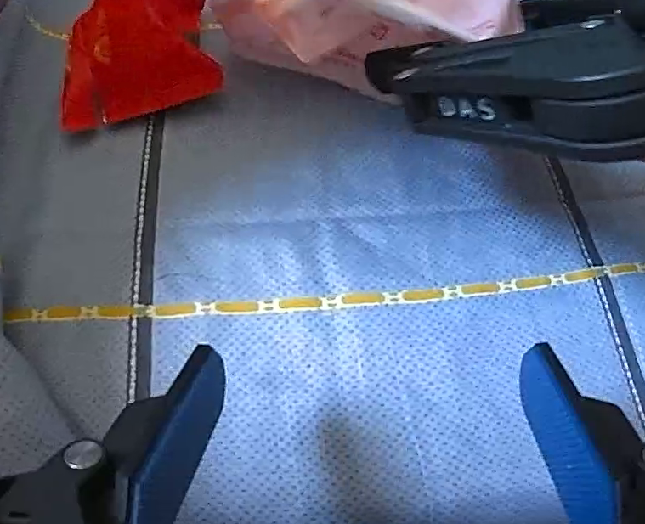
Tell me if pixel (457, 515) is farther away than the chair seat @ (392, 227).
No.
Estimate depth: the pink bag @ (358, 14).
Around 172 millimeters.
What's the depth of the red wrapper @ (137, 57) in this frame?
Around 193 millimeters.
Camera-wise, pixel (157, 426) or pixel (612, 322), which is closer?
Pixel (157, 426).
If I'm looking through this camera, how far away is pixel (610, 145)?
Around 96 millimeters.
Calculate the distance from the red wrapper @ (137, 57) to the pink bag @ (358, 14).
Around 92 millimeters.
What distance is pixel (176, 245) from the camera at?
Around 179 millimeters.
